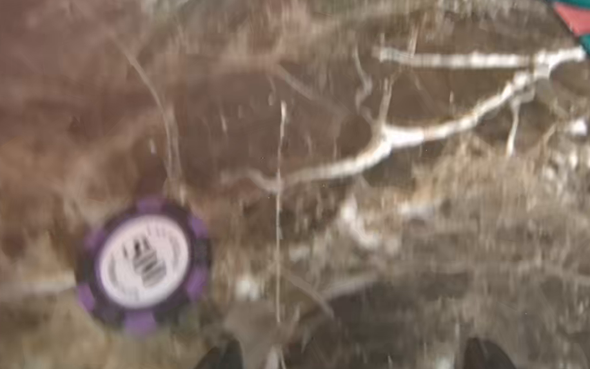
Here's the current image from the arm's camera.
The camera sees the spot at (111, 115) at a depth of 17.8cm.
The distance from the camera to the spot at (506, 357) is 14.1cm.
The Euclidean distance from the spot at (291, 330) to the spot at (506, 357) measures 7.0cm.
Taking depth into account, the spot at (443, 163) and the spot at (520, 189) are 3.3cm apart.
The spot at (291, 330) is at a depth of 14.4cm.
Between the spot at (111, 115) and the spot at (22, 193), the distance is 3.8cm.
